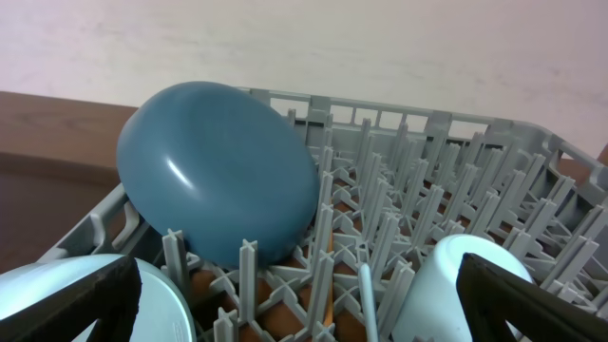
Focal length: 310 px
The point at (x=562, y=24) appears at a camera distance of 49.7 cm.
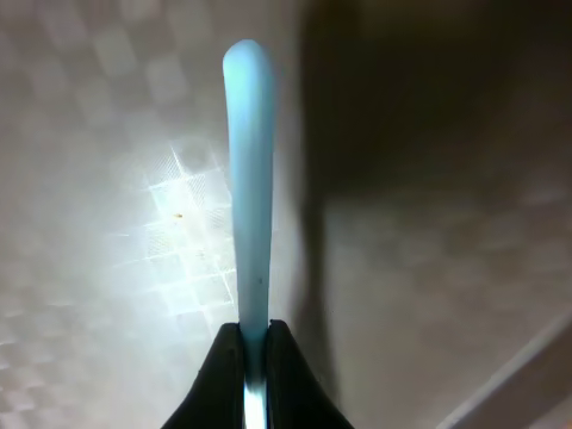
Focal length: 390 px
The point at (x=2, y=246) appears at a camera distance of 14.1 cm.
